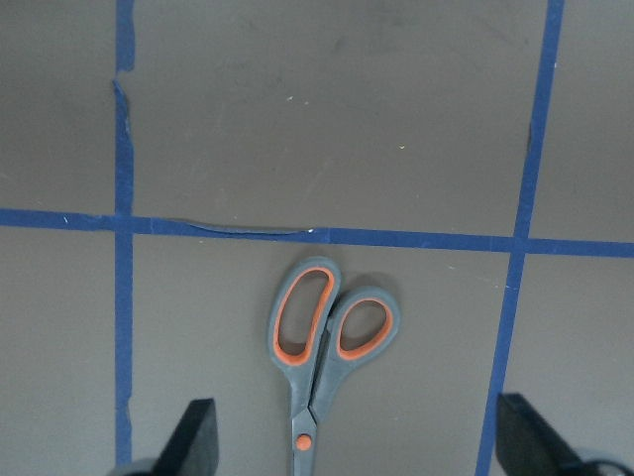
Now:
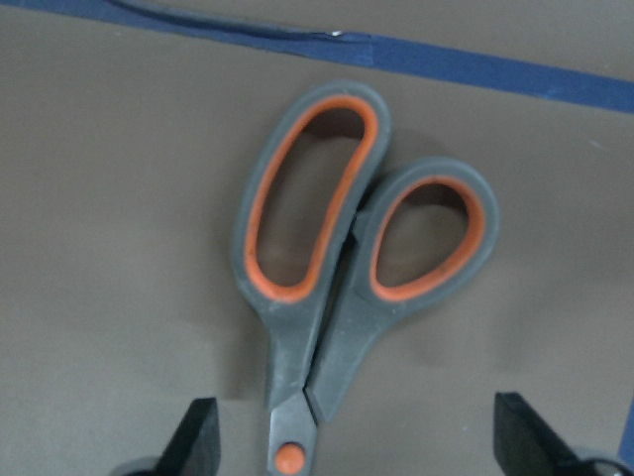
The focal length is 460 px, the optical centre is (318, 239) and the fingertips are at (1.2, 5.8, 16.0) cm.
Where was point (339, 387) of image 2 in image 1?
[326, 404]
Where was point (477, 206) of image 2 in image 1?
[388, 310]
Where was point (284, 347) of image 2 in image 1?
[296, 387]
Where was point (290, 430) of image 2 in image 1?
[302, 428]
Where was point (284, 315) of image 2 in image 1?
[295, 372]
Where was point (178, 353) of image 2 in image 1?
[241, 393]
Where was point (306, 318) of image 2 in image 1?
[306, 372]
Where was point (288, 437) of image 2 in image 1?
[302, 431]
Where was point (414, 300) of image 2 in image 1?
[360, 359]
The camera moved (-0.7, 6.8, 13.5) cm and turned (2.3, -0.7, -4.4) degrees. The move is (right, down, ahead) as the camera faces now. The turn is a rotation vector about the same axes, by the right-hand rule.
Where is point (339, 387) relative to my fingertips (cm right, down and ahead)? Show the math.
Match in image 1: (326, 404)
Lens distortion: small
With the camera's turn undone = (326, 404) rotated by (-2.3, 0.7, 4.4) degrees = (318, 426)
Parallax in y = 426 - 387 = 39 px
Pixels from centre = 426 - 239 = 187 px
Depth = (focal length * move down - pixels from centre * move ahead) / parallax = (460 * 6.8 - 187 * 13.5) / 39 = (3128 - 2524.5) / 39 = 603.5 / 39 = 15.5 cm
Right of the camera = (x - centre x) * depth / focal length = (339 - 318) * 15.5 / 460 = 0.7 cm
Down from the camera = (y - centre y) * depth / focal length = (387 - 239) * 15.5 / 460 = 5.0 cm
From the fingertips = (right, down, depth) - fingertips = (0.7, 5.0, 15.5) - (1.2, 5.8, 16.0) = (-0.5, -0.8, -0.5) cm
Between the fingers? yes
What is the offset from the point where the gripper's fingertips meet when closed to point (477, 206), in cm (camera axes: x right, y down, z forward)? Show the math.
Match in image 1: (388, 310)
Lens distortion: small
With the camera's turn undone = (388, 310) rotated by (-2.3, 0.7, 4.4) degrees = (388, 335)
Parallax in y = 335 - 206 = 129 px
Pixels from centre = 335 - 239 = 96 px
Depth = (focal length * move down - pixels from centre * move ahead) / parallax = (460 * 6.8 - 96 * 13.5) / 129 = (3128 - 1296) / 129 = 1832 / 129 = 14.2 cm
Right of the camera = (x - centre x) * depth / focal length = (477 - 318) * 14.2 / 460 = 4.9 cm
Down from the camera = (y - centre y) * depth / focal length = (206 - 239) * 14.2 / 460 = -1.0 cm
From the fingertips = (right, down, depth) - fingertips = (4.9, -1.0, 14.2) - (1.2, 5.8, 16.0) = (3.7, -6.8, -1.8) cm
Between the fingers? no
